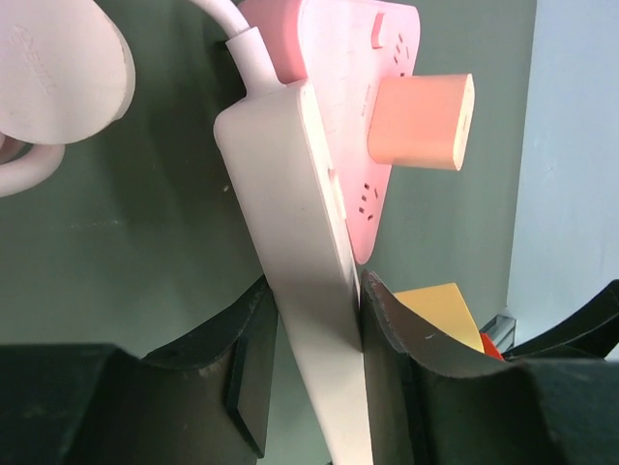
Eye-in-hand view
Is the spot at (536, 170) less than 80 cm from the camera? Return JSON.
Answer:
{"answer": true}
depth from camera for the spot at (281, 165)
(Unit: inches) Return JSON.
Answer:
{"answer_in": 4.3}
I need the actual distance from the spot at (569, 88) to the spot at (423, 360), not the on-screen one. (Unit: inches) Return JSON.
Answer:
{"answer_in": 24.5}
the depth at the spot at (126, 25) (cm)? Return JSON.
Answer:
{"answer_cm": 13.2}
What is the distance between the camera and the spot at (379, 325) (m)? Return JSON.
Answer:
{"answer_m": 0.091}
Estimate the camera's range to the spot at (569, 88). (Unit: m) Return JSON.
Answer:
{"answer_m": 0.531}
